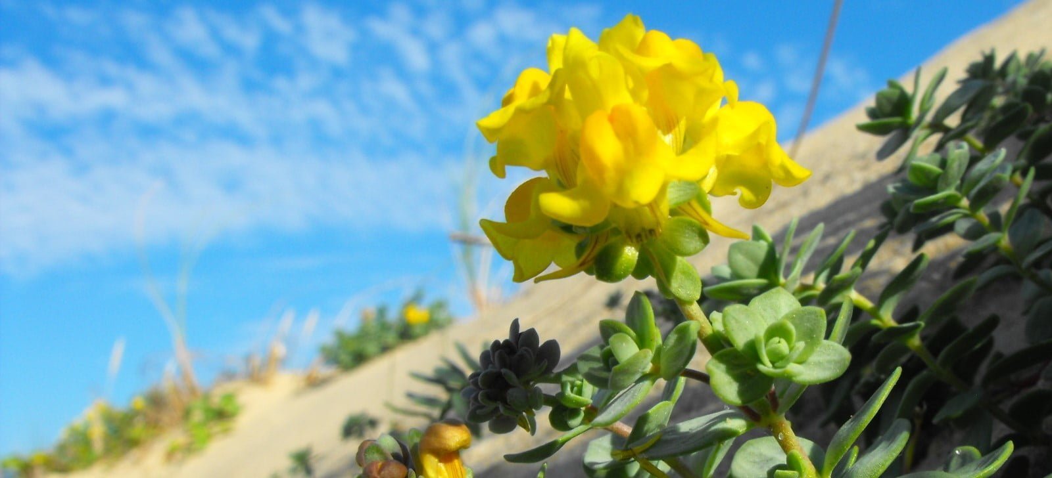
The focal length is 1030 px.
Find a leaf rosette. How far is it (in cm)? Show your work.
Location: (773, 348)
Edges: (706, 366), (825, 334)
Span in pixels = sqrt((825 - 706)**2 + (366 - 334)**2) = 123 px
Physical span ~ 2.0 cm
Depth = focal length * physical span / span in pixels = 1030 * 2.0 / 123 = 16.7 cm
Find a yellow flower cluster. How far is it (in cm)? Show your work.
Location: (623, 147)
Edges: (484, 220), (762, 106)
Span in pixels = sqrt((762 - 484)**2 + (220 - 106)**2) = 300 px
Physical span ~ 5.0 cm
Depth = focal length * physical span / span in pixels = 1030 * 5.0 / 300 = 17.2 cm
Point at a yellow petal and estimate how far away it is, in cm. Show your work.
Location: (625, 155)
Edges: (602, 111), (645, 203)
Span in pixels = sqrt((645 - 602)**2 + (203 - 111)**2) = 102 px
Physical span ~ 1.6 cm
Depth = focal length * physical span / span in pixels = 1030 * 1.6 / 102 = 16.2 cm
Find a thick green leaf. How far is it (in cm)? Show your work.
Location: (697, 434)
Edges: (642, 453), (747, 419)
Span in pixels = sqrt((747 - 642)**2 + (453 - 419)**2) = 110 px
Physical span ~ 1.8 cm
Depth = focal length * physical span / span in pixels = 1030 * 1.8 / 110 = 16.9 cm
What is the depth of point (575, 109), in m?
0.169
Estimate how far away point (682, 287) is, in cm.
17.0
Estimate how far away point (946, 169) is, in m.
0.246
